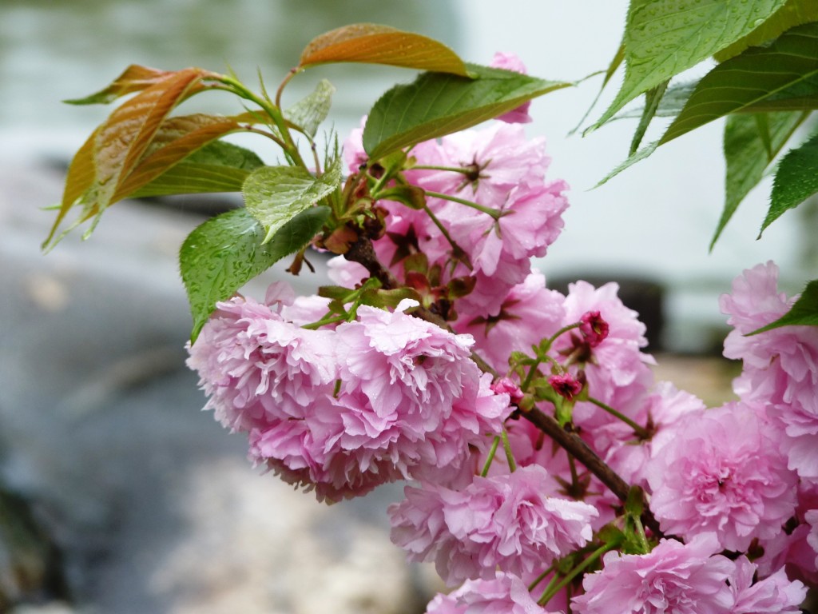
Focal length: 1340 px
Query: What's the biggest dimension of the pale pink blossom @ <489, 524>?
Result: 64 millimeters
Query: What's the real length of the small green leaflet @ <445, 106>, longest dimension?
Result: 69 millimeters
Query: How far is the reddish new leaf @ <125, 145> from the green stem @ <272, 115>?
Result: 54 millimeters
